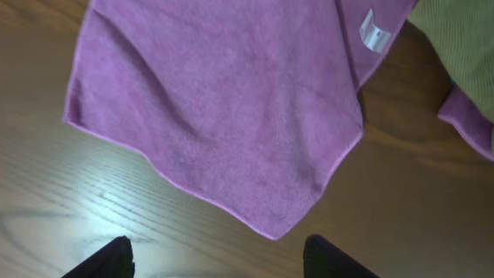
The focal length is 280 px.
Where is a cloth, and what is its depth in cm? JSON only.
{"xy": [215, 83], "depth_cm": 28.5}
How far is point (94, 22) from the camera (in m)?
0.281
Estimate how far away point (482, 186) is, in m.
0.284
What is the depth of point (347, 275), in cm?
6.7
